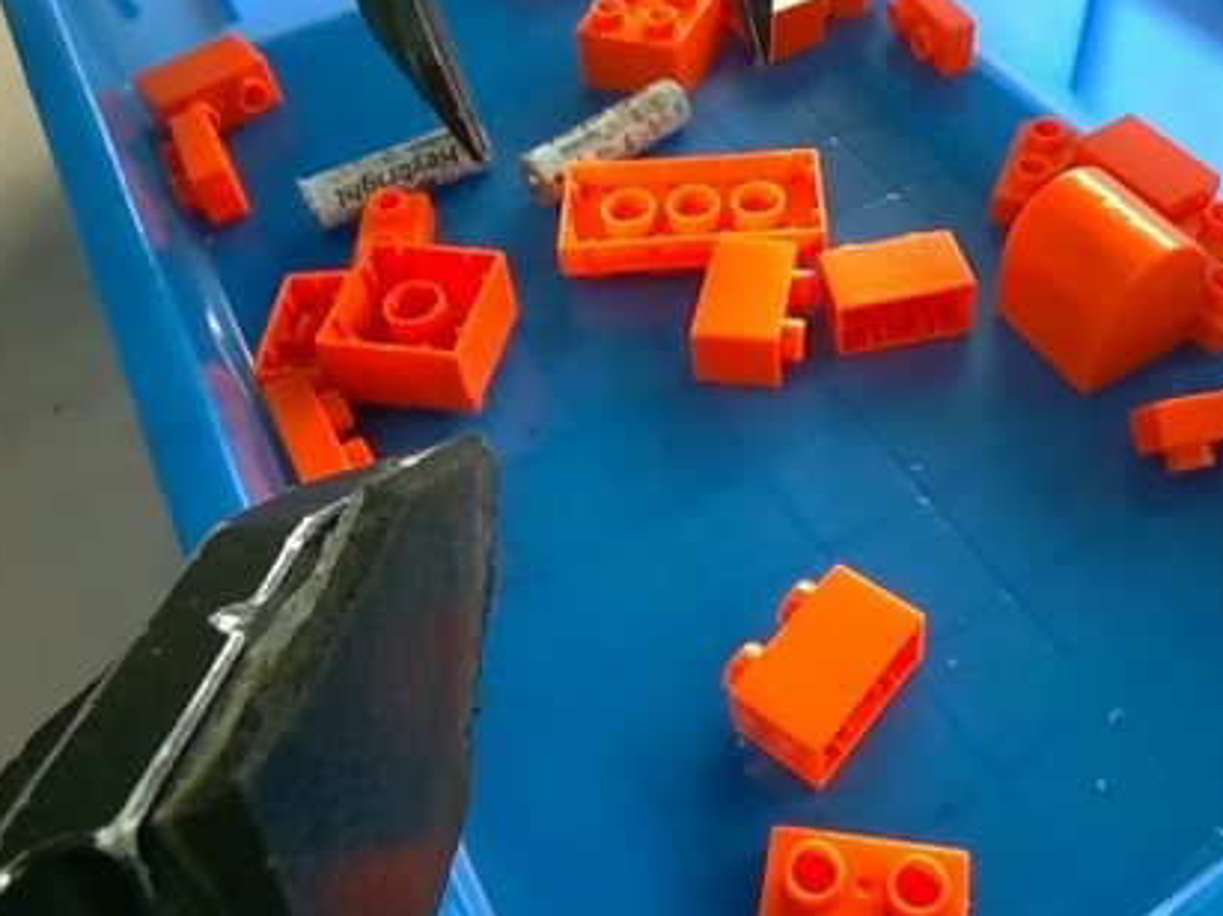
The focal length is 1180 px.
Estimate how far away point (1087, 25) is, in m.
0.288
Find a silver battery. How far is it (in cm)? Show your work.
Position in the image: (623, 129)
Opposite edges: (527, 184), (685, 95)
Size in pixels = √((685 − 527)² + (184 − 95)²) = 181 px
True size ≈ 4.7 cm
Depth = focal length × true size / size in pixels = 1180 × 4.7 / 181 = 30.6 cm
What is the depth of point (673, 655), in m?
0.208
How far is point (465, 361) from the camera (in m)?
0.235
